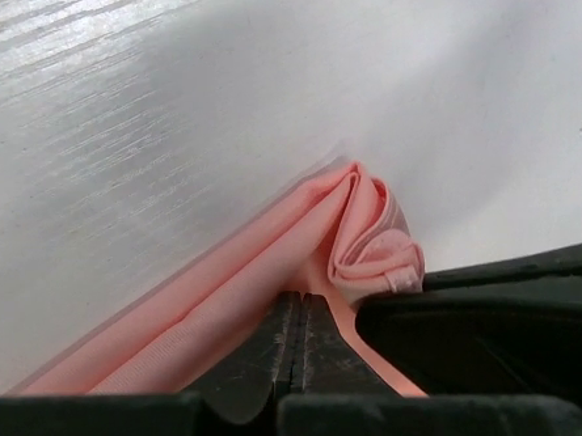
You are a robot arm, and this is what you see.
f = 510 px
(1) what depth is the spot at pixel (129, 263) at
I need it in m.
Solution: 0.12 m
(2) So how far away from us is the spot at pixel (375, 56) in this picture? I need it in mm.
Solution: 155 mm
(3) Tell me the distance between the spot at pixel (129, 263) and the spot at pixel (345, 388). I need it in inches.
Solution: 3 in
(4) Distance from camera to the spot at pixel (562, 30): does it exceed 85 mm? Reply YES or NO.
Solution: YES
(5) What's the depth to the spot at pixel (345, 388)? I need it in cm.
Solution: 8 cm
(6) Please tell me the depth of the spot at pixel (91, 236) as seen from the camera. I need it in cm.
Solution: 12 cm
